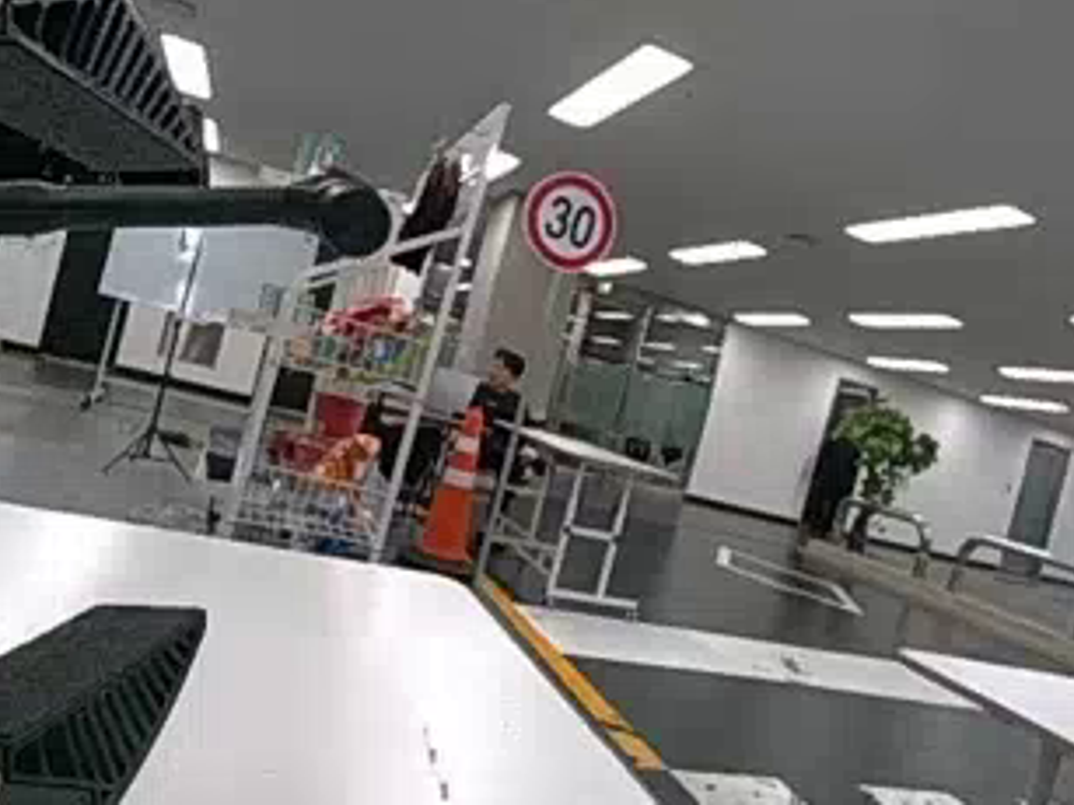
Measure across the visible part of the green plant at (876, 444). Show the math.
Real size ≈ 74.0 cm
Edges: (849, 414), (907, 478)
Size in the image = √((907 − 849)² + (478 − 414)²) = 86 px
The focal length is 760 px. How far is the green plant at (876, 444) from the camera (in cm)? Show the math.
Distance = focal length × real size ÷ size in the image = 760 × 74.0 ÷ 86 = 654.0 cm
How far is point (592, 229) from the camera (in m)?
3.403
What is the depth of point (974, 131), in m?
3.577
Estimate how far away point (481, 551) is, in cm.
368.5
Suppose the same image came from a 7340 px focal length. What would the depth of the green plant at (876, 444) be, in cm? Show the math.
Distance = focal length × real size ÷ size in the image = 7340 × 74.0 ÷ 86 = 6315.8 cm
